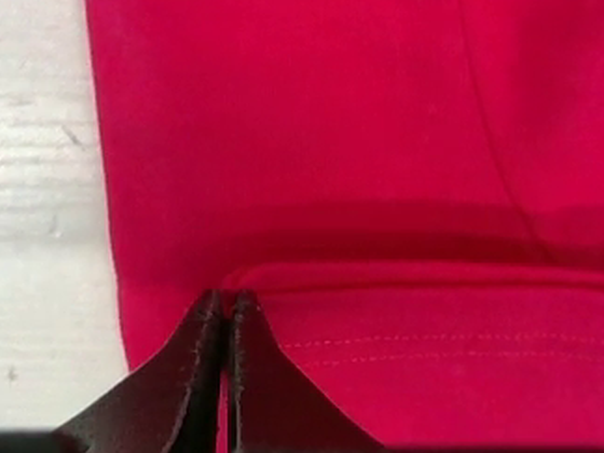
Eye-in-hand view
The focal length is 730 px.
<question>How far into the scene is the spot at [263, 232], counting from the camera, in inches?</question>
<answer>Roughly 6.7 in</answer>
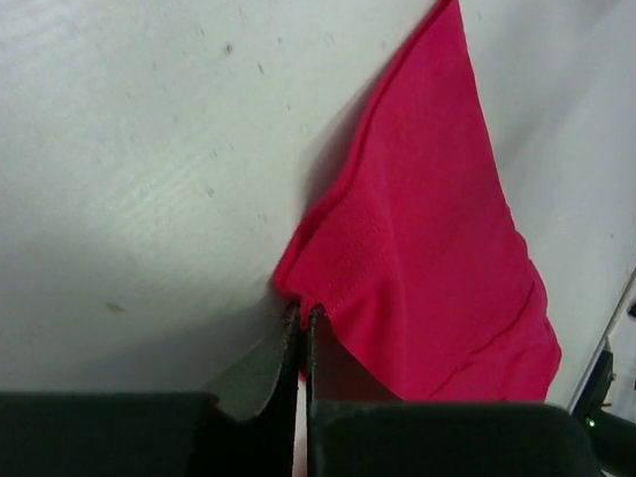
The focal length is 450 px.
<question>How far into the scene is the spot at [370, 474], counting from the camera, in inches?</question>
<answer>Roughly 1.1 in</answer>
